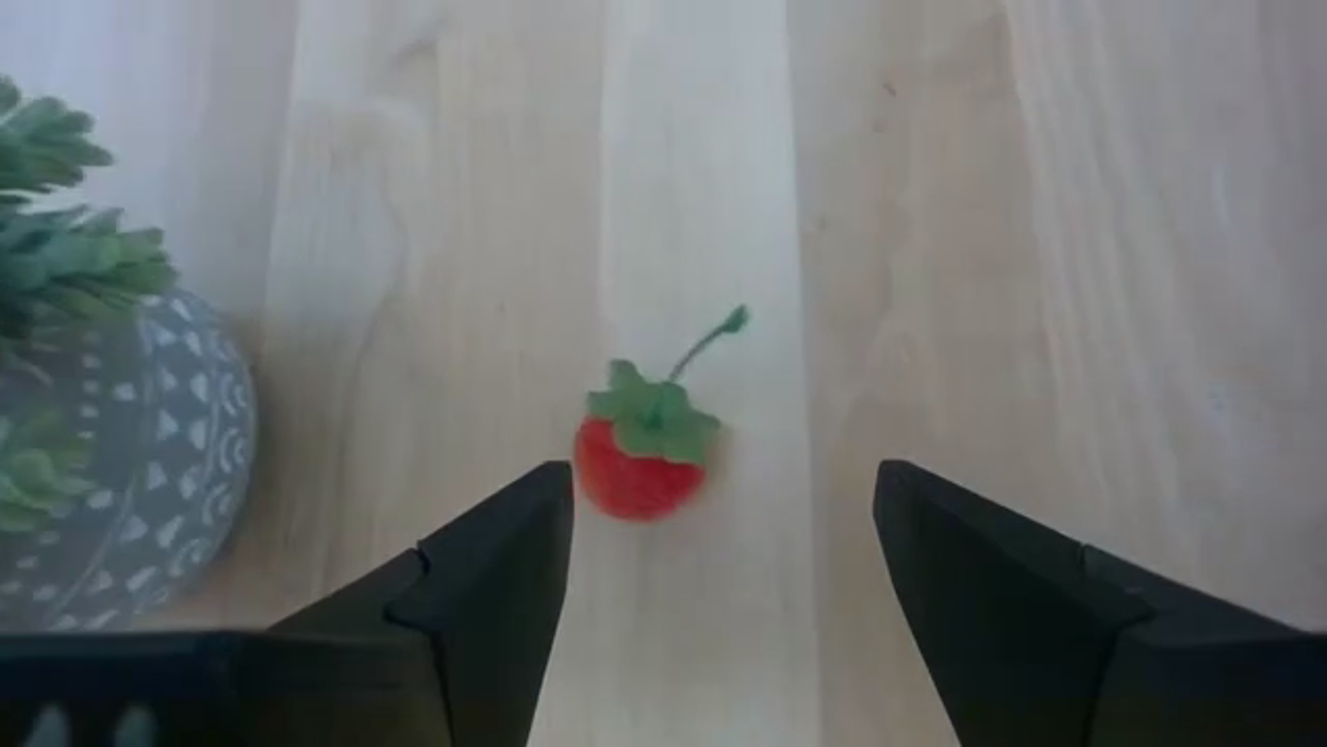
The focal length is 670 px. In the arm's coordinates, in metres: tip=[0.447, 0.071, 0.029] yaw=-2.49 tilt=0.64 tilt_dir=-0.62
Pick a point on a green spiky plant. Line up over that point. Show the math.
Green spiky plant: pixel (79, 266)
Going straight down, the gripper lands at: (751, 508)
Error right in the picture ~ -0.092 m
Error up in the picture ~ 0.033 m
Picture right, in the arm's axes = (cos(yaw), sin(yaw)) = (cos(-2.49), sin(-2.49)) = (-0.795, -0.606)
Picture up, in the arm's axes = (-sin(yaw), cos(yaw)) = (0.606, -0.795)
Move = error right * picture right + error up * picture up = -0.092 * (-0.795, -0.606) + 0.033 * (0.606, -0.795) = (0.093, 0.030) m
New position = tip + move = (0.447, 0.071) + (0.093, 0.030) = (0.540, 0.101) m
Distance to move = sqrt(0.093**2 + 0.030**2) = 0.098 m
Already lined up (within 0.02 m)? 0.098 >= 0.02, so no
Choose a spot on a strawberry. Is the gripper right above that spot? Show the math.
Strawberry: pixel (647, 434)
Going straight down, the gripper lands at: (751, 508)
Error right in the picture ~ -0.019 m
Error up in the picture ~ 0.015 m
Picture right, in the arm's axes = (cos(yaw), sin(yaw)) = (cos(-2.49), sin(-2.49)) = (-0.795, -0.606)
Picture up, in the arm's axes = (-sin(yaw), cos(yaw)) = (0.606, -0.795)
Move = error right * picture right + error up * picture up = -0.019 * (-0.795, -0.606) + 0.015 * (0.606, -0.795) = (0.024, 0.000) m
New position = tip + move = (0.447, 0.071) + (0.024, 0.000) = (0.471, 0.071) m
Distance to move = sqrt(0.024**2 + 0.000**2) = 0.024 m
Lined up (within 0.02 m)? 0.024 >= 0.02, so no
